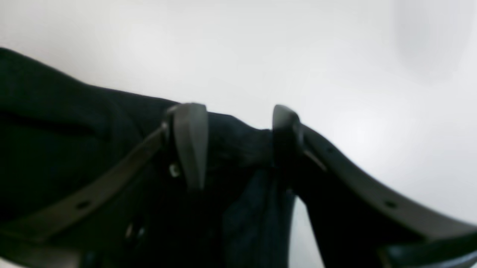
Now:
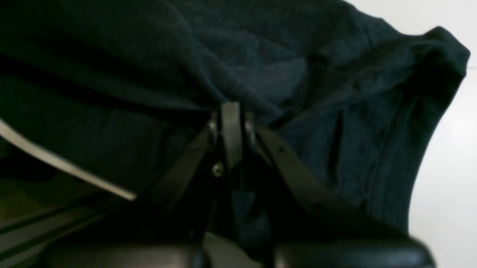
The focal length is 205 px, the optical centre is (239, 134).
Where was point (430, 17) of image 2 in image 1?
[298, 95]
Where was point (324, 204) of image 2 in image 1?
on the gripper
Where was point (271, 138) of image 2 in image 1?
on the gripper
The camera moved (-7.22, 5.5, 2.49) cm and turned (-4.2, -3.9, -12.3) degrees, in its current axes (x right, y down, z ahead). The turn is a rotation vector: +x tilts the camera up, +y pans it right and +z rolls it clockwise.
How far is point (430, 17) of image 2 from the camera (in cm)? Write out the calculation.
In image 1: (298, 95)
Lens distortion: small
Without the rotation = (298, 95) rotated by (4.2, 3.9, 12.3) degrees = (323, 94)
Disparity in x = 323 - 430 = -107 px
Pixels from centre = 323 - 239 = 84 px
Depth = (focal length × move right - pixels from centre × move ahead) / disparity = (205 × (-7.22) - 84 × 2.49) / (-107) = (-1480.1 - 209.16) / (-107) = -1689.26 / (-107) = 15.8 cm
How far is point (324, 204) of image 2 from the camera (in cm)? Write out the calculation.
In image 1: it moves with the camera, so can't triangulate
Estimated depth ≈ 5.7 cm
